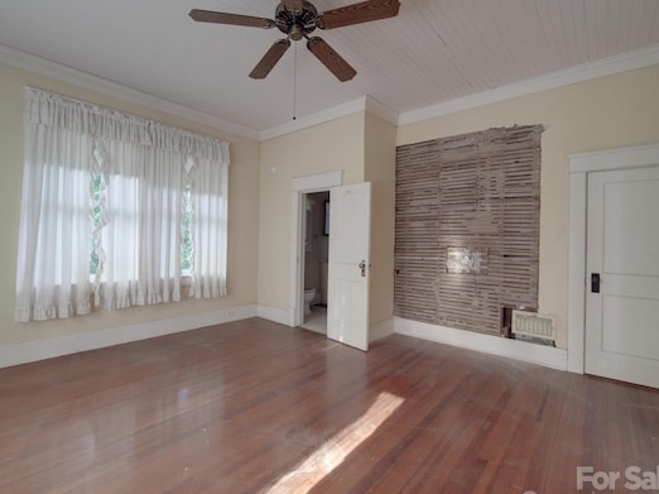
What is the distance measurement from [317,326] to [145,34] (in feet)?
13.0

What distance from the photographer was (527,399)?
9.07ft

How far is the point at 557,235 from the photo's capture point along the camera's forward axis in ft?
11.4

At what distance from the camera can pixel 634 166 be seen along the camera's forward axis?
3.11 meters

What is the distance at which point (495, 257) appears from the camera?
3785 millimetres

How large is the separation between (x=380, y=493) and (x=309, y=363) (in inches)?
67.4

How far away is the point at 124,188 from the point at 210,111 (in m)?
1.63

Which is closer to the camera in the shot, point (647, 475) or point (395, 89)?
point (647, 475)

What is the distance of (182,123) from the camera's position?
4.15 meters

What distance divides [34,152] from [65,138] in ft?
1.04

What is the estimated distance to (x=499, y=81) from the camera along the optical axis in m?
3.61

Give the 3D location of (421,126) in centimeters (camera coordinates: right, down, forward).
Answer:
(121, -163, 430)

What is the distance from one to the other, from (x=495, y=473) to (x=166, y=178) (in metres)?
4.27

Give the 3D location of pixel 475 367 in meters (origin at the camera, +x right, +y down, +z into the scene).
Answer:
(1.47, 1.23, 3.40)

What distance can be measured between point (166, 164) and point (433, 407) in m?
4.00

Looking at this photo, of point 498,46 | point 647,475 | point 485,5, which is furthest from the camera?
point 498,46

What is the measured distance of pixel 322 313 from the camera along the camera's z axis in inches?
218

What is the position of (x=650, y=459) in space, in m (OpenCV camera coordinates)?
(1.93, 1.28, 2.12)

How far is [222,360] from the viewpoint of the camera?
3.27m

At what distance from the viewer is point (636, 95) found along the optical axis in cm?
314

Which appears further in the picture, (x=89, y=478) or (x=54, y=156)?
(x=54, y=156)

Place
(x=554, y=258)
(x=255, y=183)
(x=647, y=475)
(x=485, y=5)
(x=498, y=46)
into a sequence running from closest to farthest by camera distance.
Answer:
1. (x=647, y=475)
2. (x=485, y=5)
3. (x=498, y=46)
4. (x=554, y=258)
5. (x=255, y=183)
